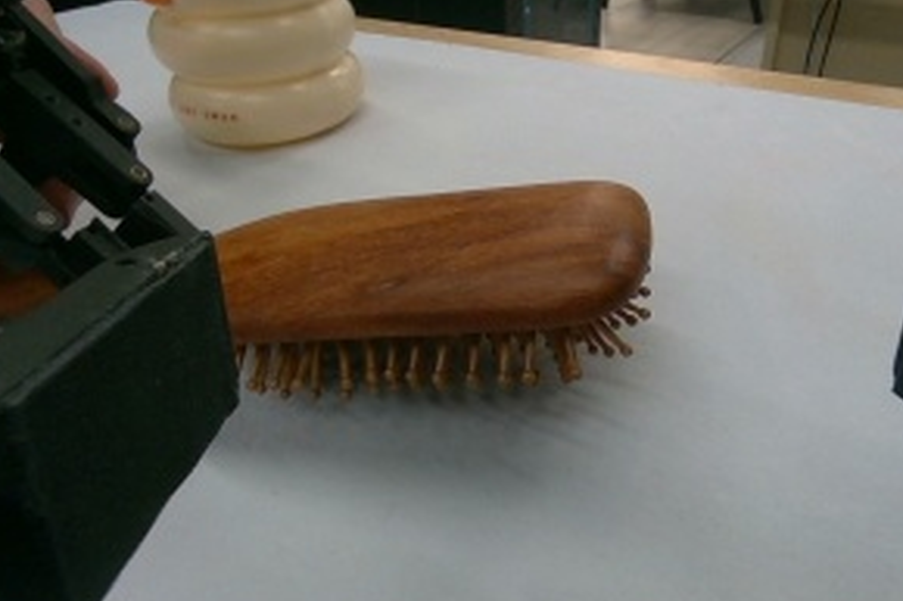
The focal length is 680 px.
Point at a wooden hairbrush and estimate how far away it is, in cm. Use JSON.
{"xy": [428, 291], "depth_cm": 16.4}
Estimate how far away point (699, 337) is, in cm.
21.3
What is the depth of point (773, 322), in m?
0.217
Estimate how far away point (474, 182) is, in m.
0.309
